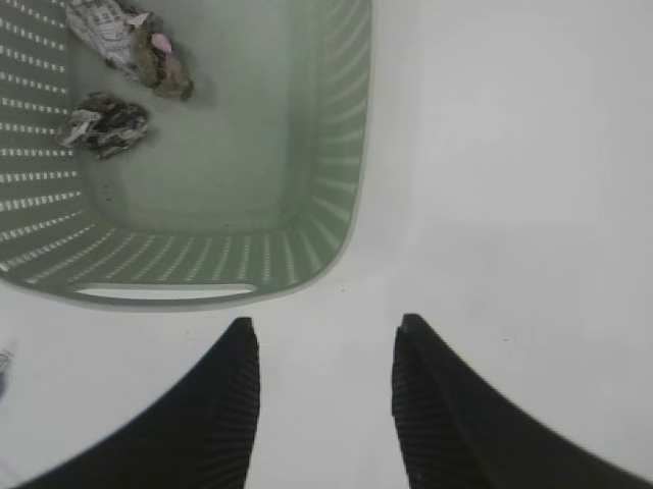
- how far apart pixel x=551, y=380 and pixel x=368, y=362
(Unit: centimeters) Number only.
= 11.0
- Which is closest to the camera between pixel x=368, y=362 and pixel x=198, y=260?
= pixel x=198, y=260
- How far is pixel x=467, y=262 from pixel x=514, y=246 (centimeters)? Number only.
= 2.9
